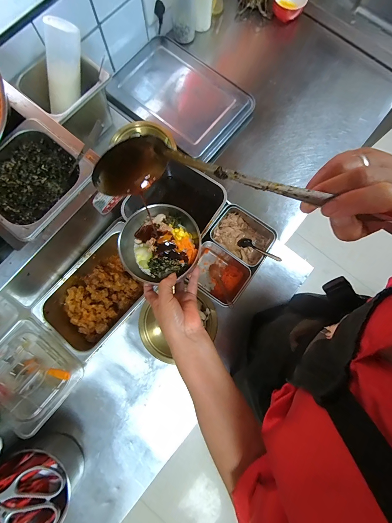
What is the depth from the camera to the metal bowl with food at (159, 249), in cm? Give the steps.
Opposite edges: (117, 244), (201, 244)
True size parallel to the image plane ≈ 14.5 cm
Size in the image = 201 - 117 = 84 px
Focal length ≈ 240 px
Distance from the camera = focal length * true size / size in the image = 240 * 14.5 / 84 = 41.4 cm
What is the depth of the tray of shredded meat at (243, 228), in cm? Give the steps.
Opposite edges: (221, 214), (270, 247)
True size parallel to the image plane ≈ 14.9 cm
Size in the image = sqrt((270 - 221)^2 + (247 - 214)^2) = 59 px
Distance from the camera = focal length * true size / size in the image = 240 * 14.9 / 59 = 60.6 cm
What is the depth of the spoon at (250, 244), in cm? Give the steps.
Opposite edges: (237, 242), (281, 259)
True size parallel to the image plane ≈ 11.2 cm
Size in the image = sqrt((281 - 237)^2 + (259 - 242)^2) = 47 px
Distance from the camera = focal length * true size / size in the image = 240 * 11.2 / 47 = 57.2 cm
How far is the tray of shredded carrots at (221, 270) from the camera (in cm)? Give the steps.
Opposite edges: (201, 245), (249, 280)
True size parallel to the image plane ≈ 14.4 cm
Size in the image = sqrt((249 - 201)^2 + (280 - 245)^2) = 59 px
Distance from the camera = focal length * true size / size in the image = 240 * 14.4 / 59 = 58.6 cm
